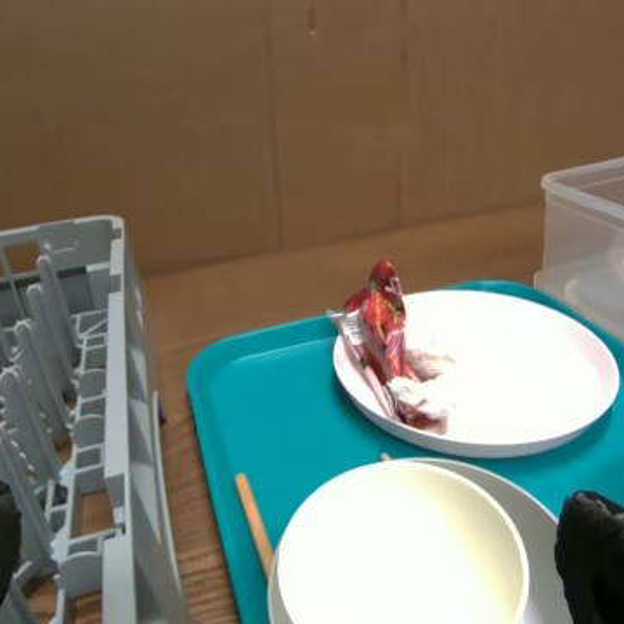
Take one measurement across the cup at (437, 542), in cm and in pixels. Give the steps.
Real span ≈ 7.7 cm
Edge pixels: (281, 542), (522, 542)
Span in the image = 522 − 281 = 241 px
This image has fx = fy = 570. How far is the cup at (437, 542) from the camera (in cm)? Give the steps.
Depth = focal length × real span ÷ span in the image = 570 × 7.7 ÷ 241 = 18.2 cm
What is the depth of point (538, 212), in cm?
67.9
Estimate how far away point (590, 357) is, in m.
0.39
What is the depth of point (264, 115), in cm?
56.6
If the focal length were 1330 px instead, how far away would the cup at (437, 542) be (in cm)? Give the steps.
Depth = focal length × real span ÷ span in the image = 1330 × 7.7 ÷ 241 = 42.5 cm
